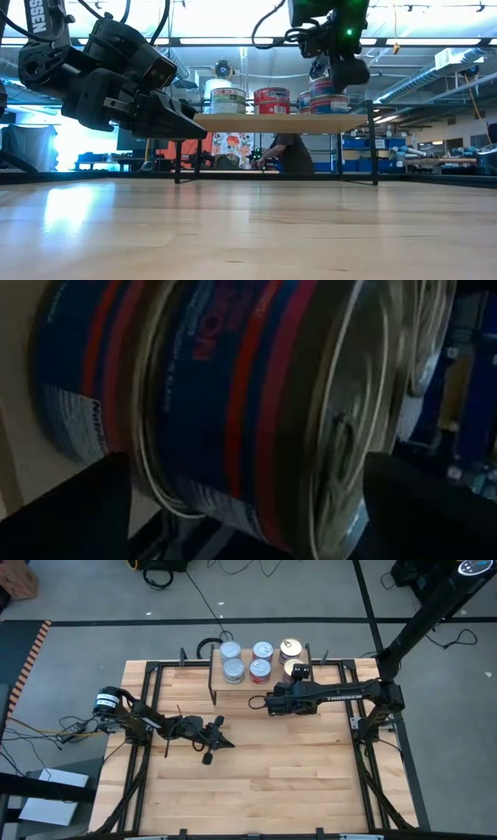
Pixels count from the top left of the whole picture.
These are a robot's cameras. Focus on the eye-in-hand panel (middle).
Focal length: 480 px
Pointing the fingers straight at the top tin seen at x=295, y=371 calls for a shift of 0.4 inches to the right and 0.9 inches up.
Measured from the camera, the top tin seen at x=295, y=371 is 4.1 inches away.
